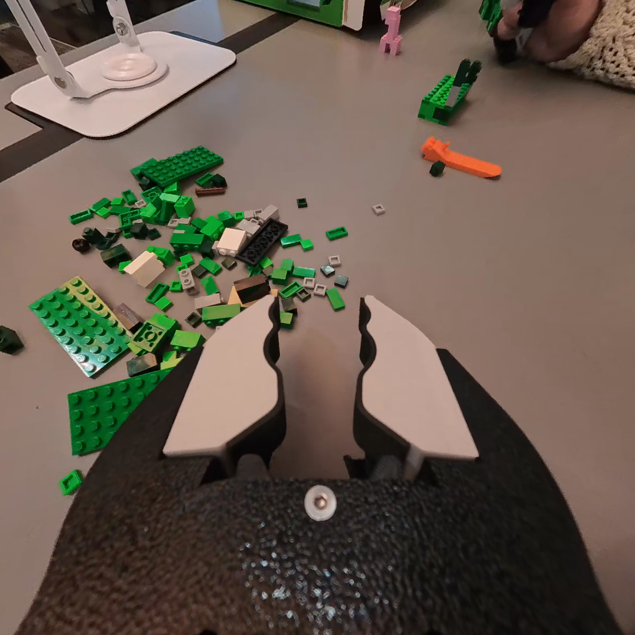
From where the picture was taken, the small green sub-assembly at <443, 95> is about 0.28 meters away.
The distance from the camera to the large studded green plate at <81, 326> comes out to 0.17 meters.
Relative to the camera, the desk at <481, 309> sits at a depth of 0.18 meters.
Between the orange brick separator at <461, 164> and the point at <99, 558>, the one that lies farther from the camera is the orange brick separator at <461, 164>.
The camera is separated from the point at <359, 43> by 0.38 meters.
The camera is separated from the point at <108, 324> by 0.17 meters.
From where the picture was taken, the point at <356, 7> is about 0.36 meters away.
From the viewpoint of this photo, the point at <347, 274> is 0.19 meters away.
